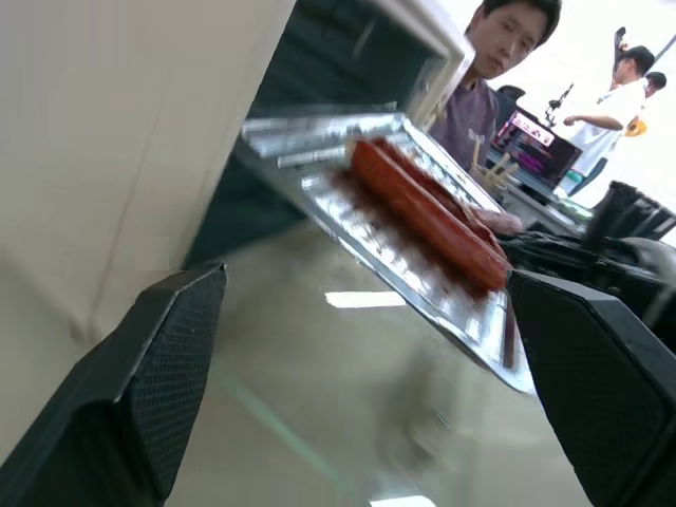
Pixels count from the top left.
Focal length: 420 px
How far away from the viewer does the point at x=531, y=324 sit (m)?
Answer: ~0.092 m
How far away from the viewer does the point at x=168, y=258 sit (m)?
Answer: ~0.154 m
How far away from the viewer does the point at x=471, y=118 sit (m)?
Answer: ~1.010 m
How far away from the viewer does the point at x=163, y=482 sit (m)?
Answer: ~0.067 m
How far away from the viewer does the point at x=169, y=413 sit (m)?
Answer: ~0.069 m
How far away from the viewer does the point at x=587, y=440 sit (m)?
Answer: ~0.071 m
